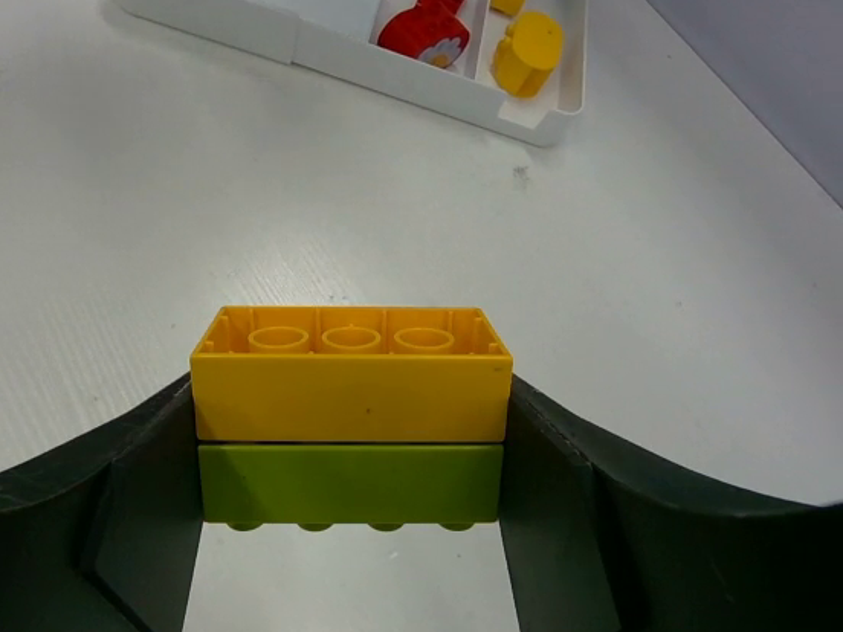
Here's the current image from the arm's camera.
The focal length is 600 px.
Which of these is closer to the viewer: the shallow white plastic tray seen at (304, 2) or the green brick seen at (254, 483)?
the green brick
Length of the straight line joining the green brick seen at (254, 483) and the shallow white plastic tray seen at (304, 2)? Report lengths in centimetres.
approximately 42 cm
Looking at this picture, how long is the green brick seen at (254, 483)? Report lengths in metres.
approximately 0.06 m
